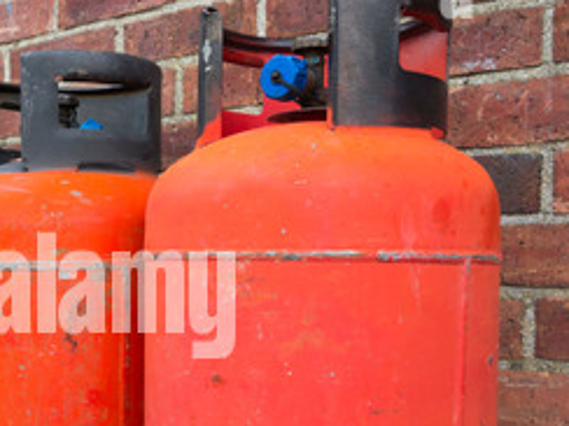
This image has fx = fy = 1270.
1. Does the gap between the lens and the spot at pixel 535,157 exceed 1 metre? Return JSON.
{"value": true}
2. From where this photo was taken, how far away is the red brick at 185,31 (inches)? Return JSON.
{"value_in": 63}
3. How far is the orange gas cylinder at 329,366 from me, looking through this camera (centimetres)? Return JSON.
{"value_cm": 115}
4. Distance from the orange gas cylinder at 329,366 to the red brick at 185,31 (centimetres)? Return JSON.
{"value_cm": 60}
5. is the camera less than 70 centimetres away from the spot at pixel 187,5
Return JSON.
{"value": false}
